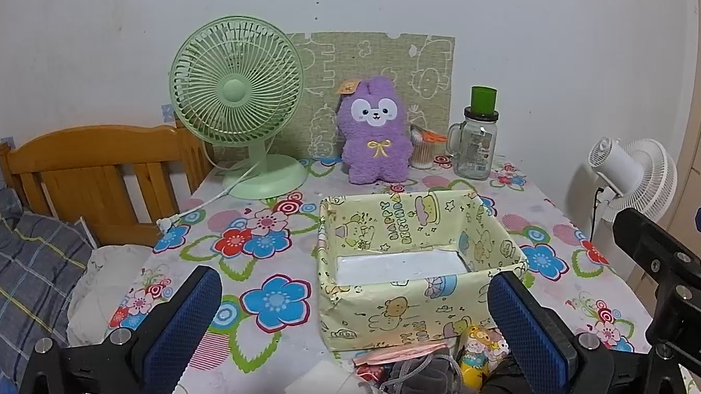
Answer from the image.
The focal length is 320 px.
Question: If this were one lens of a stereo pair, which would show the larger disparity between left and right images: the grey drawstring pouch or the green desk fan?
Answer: the grey drawstring pouch

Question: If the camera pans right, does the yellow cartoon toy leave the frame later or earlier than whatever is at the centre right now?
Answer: later

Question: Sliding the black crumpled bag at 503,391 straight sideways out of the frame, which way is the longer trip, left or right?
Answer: left

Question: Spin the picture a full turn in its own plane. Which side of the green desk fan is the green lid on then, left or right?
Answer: right

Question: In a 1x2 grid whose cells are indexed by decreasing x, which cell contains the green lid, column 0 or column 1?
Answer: column 0

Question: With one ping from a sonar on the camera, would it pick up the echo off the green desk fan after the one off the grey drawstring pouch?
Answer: yes

